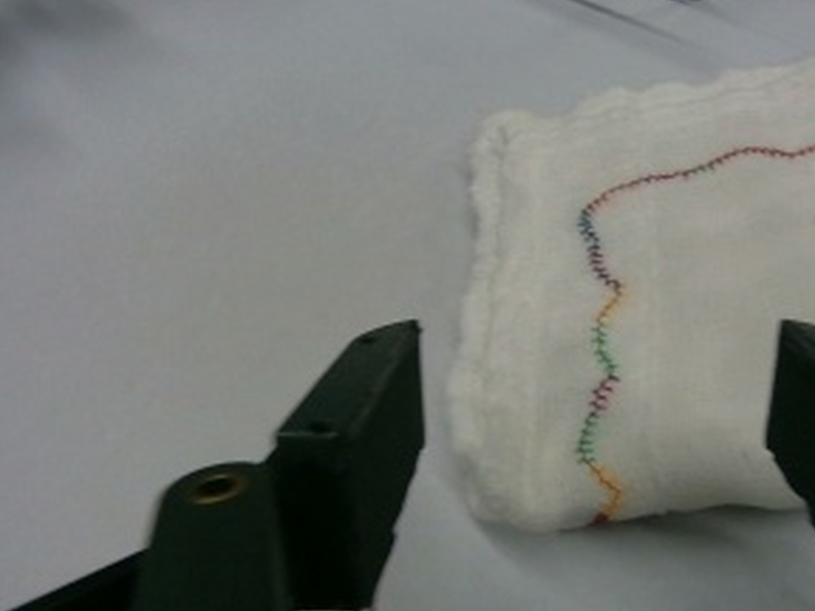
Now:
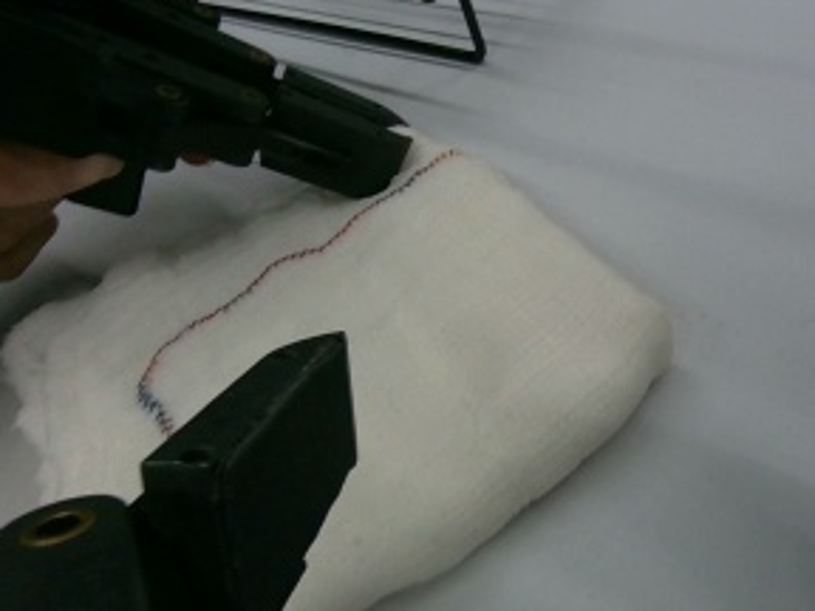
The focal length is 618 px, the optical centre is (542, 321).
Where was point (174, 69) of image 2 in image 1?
out of view
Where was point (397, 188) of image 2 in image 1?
moved
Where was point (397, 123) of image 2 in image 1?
moved
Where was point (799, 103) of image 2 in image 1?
out of view
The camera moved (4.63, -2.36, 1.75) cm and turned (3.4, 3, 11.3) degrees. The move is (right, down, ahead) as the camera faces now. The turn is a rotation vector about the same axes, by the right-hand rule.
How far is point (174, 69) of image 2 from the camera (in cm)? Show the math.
In image 1: out of view, so can't triangulate
Depth ≈ 15.0 cm
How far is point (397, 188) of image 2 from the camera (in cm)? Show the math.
In image 1: it moved, so can't triangulate
Depth ≈ 18.7 cm
